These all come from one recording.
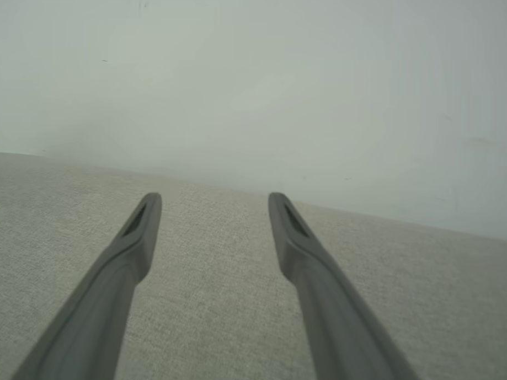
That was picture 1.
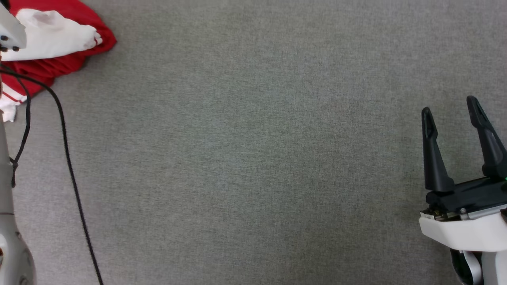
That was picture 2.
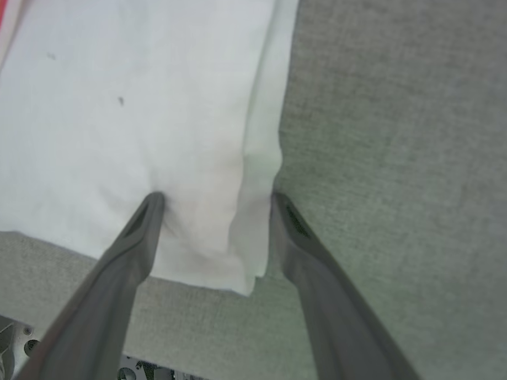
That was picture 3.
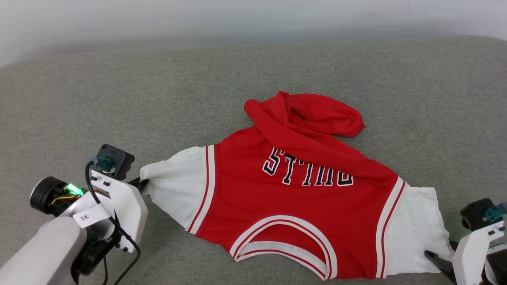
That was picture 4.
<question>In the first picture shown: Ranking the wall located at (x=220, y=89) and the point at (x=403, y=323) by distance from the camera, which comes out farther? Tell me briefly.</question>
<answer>The farther one is the wall located at (x=220, y=89).</answer>
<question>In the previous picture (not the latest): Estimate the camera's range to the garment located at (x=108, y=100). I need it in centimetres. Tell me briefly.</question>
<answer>Roughly 10.2 cm from the viewpoint.</answer>
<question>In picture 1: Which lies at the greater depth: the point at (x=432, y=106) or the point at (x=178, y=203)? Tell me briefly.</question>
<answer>The point at (x=432, y=106), I'd say.</answer>
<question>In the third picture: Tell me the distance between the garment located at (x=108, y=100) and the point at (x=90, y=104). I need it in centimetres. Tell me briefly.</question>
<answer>That's roughly 0.9 cm.</answer>
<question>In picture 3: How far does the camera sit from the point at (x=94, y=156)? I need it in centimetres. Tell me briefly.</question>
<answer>10.7 cm, roughly.</answer>
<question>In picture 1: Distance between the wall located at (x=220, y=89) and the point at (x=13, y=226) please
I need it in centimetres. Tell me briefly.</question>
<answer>36.7 cm or so.</answer>
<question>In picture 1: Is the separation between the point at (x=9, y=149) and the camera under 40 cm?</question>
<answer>No.</answer>
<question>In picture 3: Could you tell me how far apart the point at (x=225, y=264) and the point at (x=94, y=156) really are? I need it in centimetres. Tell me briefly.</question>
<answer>~7.4 cm</answer>
